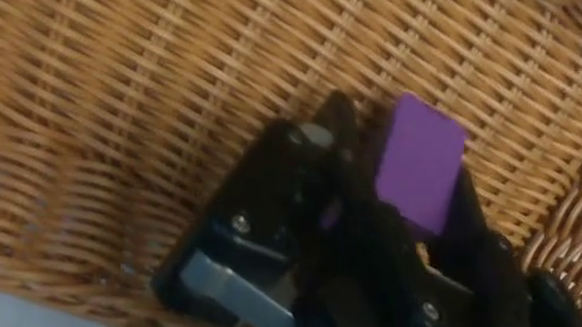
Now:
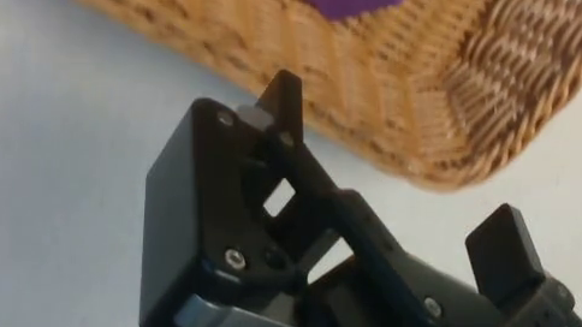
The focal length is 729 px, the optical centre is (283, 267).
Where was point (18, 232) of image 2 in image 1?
out of view
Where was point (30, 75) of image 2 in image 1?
out of view
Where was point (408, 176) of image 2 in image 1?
out of view
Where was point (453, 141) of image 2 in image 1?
out of view
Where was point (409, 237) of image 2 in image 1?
out of view
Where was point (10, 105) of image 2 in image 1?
out of view
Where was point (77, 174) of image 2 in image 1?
out of view
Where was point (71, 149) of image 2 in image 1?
out of view
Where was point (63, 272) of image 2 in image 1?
out of view
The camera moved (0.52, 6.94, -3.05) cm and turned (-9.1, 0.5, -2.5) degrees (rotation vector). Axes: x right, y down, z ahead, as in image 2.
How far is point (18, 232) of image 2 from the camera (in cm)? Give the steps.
In image 1: out of view, so can't triangulate
Estimated depth ≈ 37.2 cm
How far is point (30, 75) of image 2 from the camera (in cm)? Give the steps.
In image 1: out of view, so can't triangulate
Estimated depth ≈ 32.6 cm
